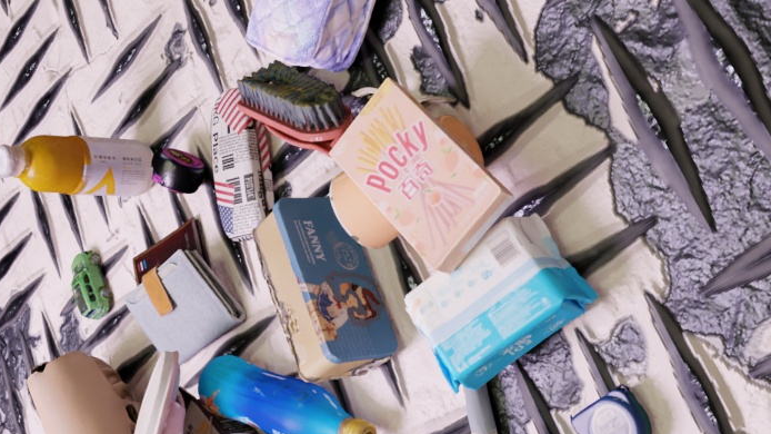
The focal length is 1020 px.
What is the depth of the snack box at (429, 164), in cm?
83.1
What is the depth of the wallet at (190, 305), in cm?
113.2
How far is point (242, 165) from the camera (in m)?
1.048
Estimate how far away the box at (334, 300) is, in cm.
96.1
